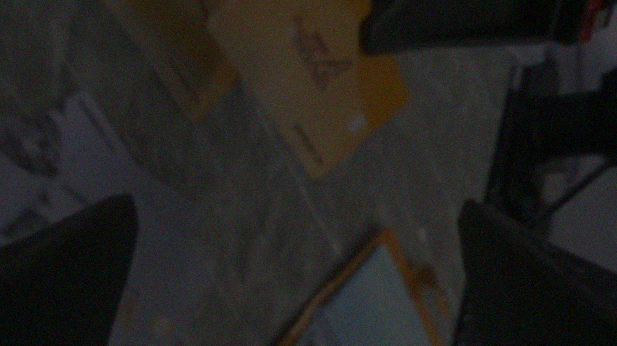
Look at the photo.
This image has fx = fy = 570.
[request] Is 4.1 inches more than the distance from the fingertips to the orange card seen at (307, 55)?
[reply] yep
